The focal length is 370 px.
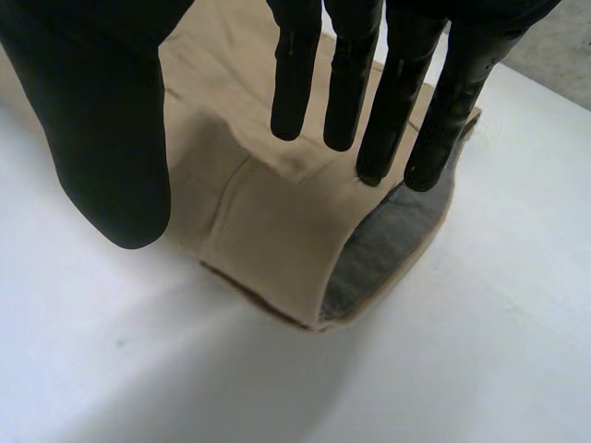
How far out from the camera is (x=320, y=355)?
16.8cm

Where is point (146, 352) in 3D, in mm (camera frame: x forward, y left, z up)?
(153, 62, -57)

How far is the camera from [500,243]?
25.5 centimetres

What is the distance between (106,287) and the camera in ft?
0.548

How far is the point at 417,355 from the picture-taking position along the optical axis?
0.179 meters

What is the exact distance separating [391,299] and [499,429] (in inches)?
2.90

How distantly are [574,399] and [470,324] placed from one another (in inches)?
2.33

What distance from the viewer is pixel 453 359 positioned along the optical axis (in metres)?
0.182

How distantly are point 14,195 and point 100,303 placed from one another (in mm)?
80

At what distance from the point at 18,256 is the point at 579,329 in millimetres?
309

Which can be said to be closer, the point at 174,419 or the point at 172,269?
the point at 174,419

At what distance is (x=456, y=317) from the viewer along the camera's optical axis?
0.657 ft

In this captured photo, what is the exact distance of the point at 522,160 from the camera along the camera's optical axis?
1.178ft

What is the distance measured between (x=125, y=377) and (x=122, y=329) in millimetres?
20

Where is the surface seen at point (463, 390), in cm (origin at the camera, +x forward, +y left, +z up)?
(17.2, -8.1, -8.2)

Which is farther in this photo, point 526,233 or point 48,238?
point 526,233

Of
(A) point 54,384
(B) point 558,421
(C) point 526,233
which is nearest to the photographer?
(A) point 54,384

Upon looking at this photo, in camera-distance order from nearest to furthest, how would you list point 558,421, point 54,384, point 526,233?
point 54,384
point 558,421
point 526,233

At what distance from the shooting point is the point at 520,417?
169mm

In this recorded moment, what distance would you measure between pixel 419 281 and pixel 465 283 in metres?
0.032

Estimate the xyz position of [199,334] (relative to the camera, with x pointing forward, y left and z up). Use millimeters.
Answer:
(162, 42, -52)

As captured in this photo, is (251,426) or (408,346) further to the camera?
(408,346)

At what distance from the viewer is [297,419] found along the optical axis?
0.148m
